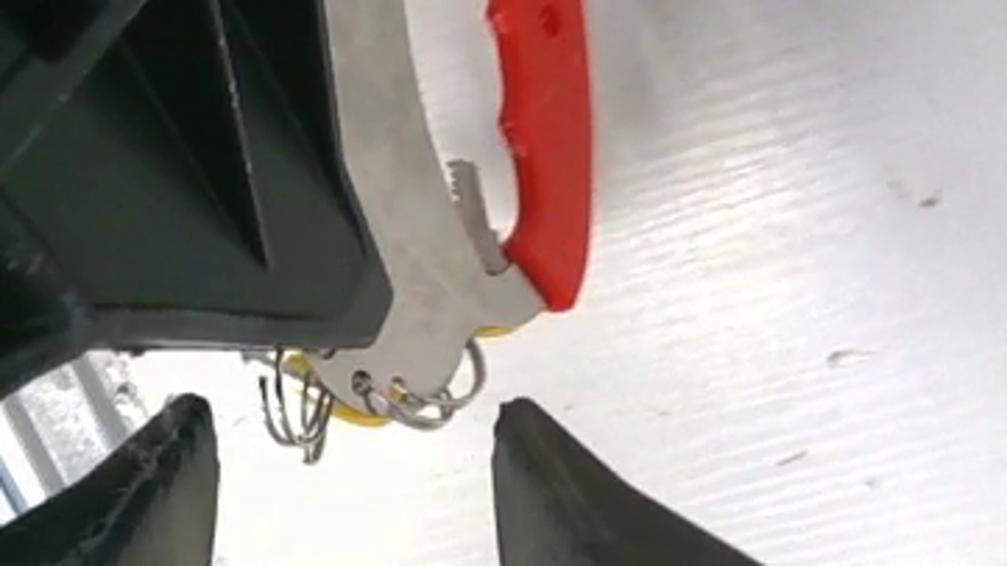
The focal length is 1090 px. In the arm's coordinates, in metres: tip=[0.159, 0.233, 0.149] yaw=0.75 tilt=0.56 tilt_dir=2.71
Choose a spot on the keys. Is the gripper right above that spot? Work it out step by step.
Keys: pixel (400, 397)
Spot straight below the gripper: (420, 297)
Error right in the picture ≈ -0.001 m
Error up in the picture ≈ -0.013 m
Picture right, in the arm's axes = (cos(yaw), sin(yaw)) = (cos(0.75), sin(0.75)) = (0.732, 0.682)
Picture up, in the arm's axes = (-sin(yaw), cos(yaw)) = (-0.682, 0.732)
Move = error right · picture right + error up · picture up = -0.001 · (0.732, 0.682) + (-0.013) · (-0.682, 0.732) = (0.008, -0.010) m
Target = tip + move = (0.159, 0.233) + (0.008, -0.010) = (0.167, 0.223) m
Distance to move = √(0.008² + (-0.010)²) = 0.013 m
Lined up (within 0.02 m)? 0.013 < 0.02, so yes
